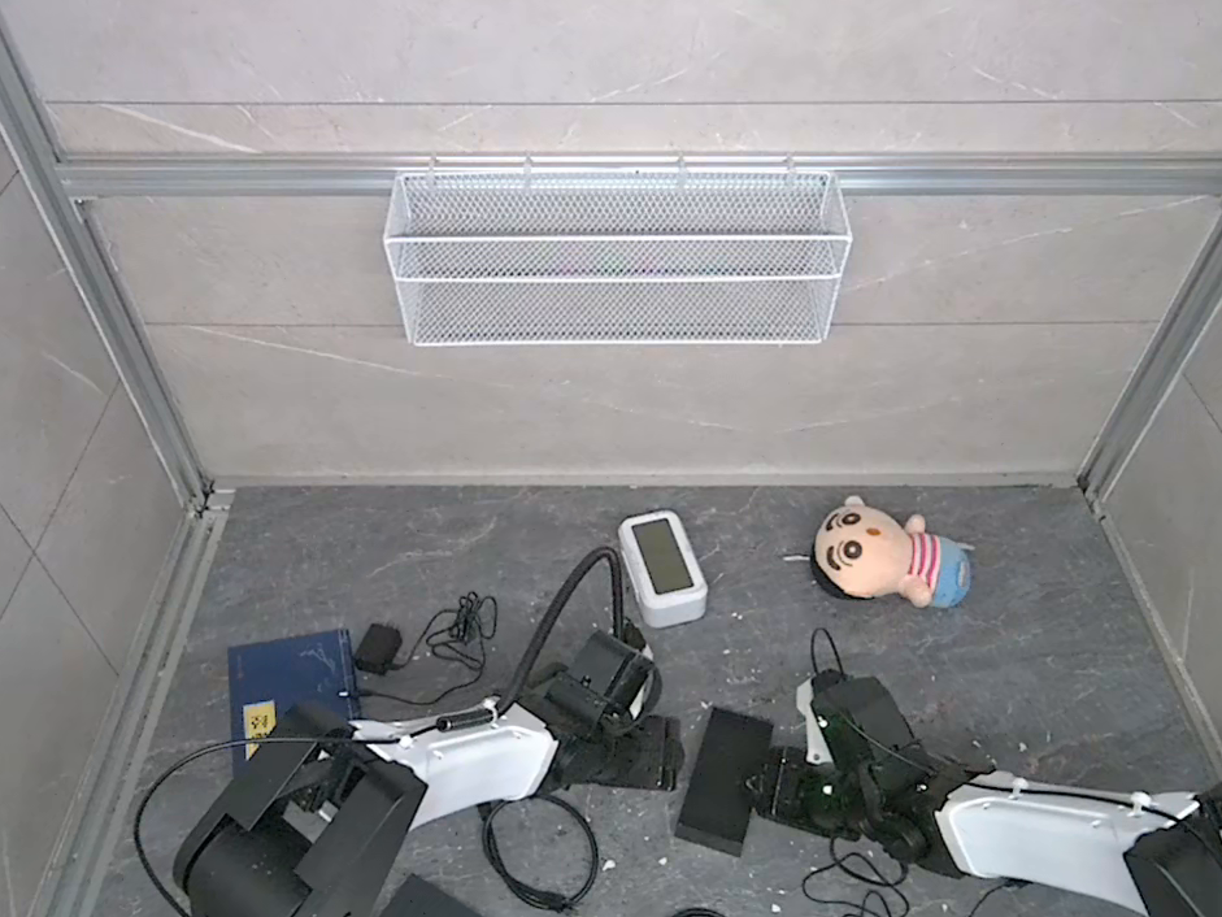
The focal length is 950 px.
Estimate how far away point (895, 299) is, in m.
1.053
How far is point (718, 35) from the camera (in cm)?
85.1
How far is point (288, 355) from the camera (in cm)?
112.0
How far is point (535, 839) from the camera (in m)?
0.926
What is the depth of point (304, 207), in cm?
97.8
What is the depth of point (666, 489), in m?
1.230
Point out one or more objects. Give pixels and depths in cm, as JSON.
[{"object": "cartoon boy plush doll", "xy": [859, 551], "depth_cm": 105.7}, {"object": "white wire mesh basket", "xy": [462, 270], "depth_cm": 90.4}, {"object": "black adapter with thin cord", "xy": [461, 635], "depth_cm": 107.3}]
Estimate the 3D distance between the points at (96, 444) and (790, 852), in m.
0.857
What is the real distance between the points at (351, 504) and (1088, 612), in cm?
91.1
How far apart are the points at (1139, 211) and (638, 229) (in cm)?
52.2
